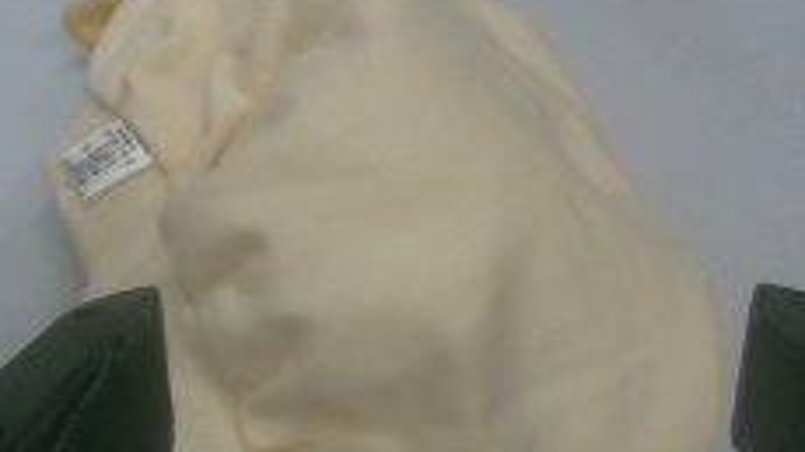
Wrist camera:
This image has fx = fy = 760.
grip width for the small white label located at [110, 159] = 0.8 inches
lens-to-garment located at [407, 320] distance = 5.2 inches
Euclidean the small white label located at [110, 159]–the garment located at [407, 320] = 4.1 inches
